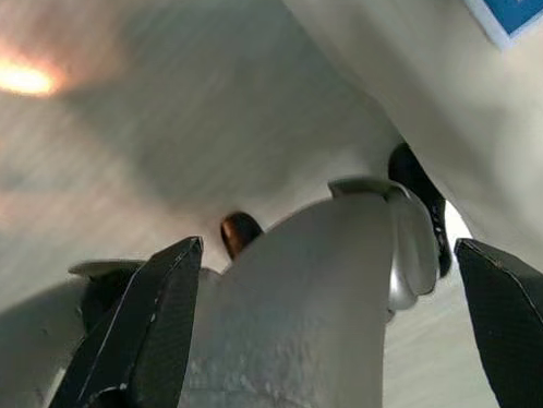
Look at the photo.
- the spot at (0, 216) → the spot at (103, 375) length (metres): 0.918
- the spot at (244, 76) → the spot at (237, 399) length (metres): 0.559
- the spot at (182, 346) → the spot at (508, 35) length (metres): 0.122
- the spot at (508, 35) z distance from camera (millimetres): 123
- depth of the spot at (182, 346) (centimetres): 9.4
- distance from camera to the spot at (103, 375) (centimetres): 7.0
